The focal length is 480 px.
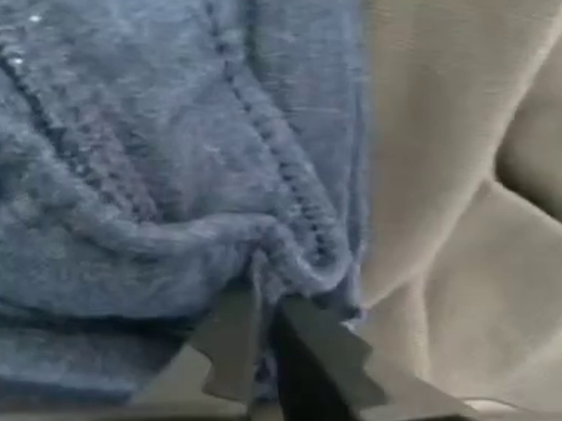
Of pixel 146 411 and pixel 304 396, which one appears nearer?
pixel 146 411

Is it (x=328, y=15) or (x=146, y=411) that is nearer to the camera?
(x=146, y=411)

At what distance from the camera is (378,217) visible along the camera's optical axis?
0.118 m

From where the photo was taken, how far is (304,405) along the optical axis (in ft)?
0.260

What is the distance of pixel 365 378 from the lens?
6.7 cm

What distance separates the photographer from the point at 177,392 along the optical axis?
5.9cm

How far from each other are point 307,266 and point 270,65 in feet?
0.132

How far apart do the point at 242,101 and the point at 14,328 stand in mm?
64

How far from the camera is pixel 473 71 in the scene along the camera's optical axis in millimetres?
111

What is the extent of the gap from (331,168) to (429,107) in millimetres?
29

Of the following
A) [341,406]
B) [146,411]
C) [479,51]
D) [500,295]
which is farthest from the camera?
[500,295]

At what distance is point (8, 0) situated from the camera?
7.8 cm

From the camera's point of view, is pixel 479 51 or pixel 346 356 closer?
pixel 346 356

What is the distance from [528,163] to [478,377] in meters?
0.068

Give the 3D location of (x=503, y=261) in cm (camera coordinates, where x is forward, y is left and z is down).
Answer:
(15.9, -6.8, 1.6)

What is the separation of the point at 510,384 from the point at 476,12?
0.372ft

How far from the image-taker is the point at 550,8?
4.26 inches

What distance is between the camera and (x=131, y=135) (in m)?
0.088

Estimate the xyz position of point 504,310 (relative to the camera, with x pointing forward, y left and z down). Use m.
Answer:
(0.158, -0.069, 0.031)

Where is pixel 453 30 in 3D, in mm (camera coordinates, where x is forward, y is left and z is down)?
(108, -36, -38)

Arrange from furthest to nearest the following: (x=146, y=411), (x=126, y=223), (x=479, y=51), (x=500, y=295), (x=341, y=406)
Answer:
(x=500, y=295), (x=479, y=51), (x=126, y=223), (x=341, y=406), (x=146, y=411)

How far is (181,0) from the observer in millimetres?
88

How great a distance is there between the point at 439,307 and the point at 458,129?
2.49 inches
